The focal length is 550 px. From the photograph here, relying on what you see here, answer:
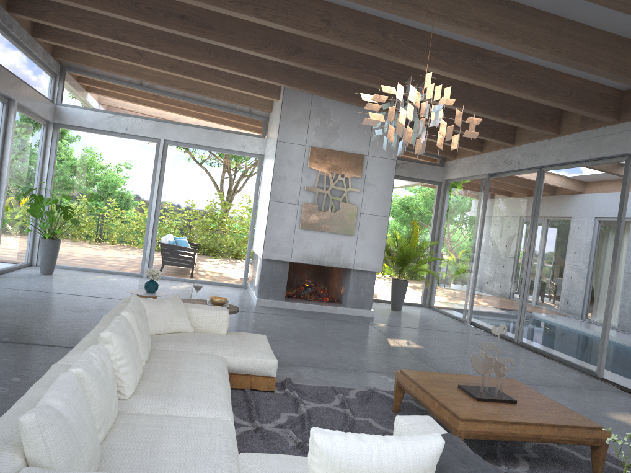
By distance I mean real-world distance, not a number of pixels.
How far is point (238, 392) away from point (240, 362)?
0.75 feet

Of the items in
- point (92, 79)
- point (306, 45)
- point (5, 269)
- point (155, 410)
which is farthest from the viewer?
point (92, 79)

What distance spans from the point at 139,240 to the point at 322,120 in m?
4.32

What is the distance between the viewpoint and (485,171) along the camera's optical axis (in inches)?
390

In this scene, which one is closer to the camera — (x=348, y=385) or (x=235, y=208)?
(x=348, y=385)

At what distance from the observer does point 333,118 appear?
9.02 metres

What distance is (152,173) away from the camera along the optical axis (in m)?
10.5

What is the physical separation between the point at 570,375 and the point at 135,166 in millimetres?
8168

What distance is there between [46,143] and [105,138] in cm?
104

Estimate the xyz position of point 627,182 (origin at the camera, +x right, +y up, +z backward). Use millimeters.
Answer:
(3784, 654, -6664)

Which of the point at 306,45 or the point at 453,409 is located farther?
the point at 306,45

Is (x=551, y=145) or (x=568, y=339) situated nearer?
(x=568, y=339)

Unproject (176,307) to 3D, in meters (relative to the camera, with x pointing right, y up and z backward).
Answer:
(-1.22, -0.63, -4.82)

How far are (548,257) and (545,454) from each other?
4.69 metres

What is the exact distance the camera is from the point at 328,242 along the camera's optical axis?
909 centimetres

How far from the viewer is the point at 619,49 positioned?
17.5ft

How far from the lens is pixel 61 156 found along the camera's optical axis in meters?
10.3

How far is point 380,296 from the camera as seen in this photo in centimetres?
1155

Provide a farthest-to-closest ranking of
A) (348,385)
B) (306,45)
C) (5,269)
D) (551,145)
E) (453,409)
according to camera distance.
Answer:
1. (5,269)
2. (551,145)
3. (306,45)
4. (348,385)
5. (453,409)

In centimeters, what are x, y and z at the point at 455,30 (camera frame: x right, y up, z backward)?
(130, 191, -508)

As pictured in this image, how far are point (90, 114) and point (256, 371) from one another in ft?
25.4

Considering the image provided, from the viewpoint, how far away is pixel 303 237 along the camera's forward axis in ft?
29.6

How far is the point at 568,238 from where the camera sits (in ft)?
25.0
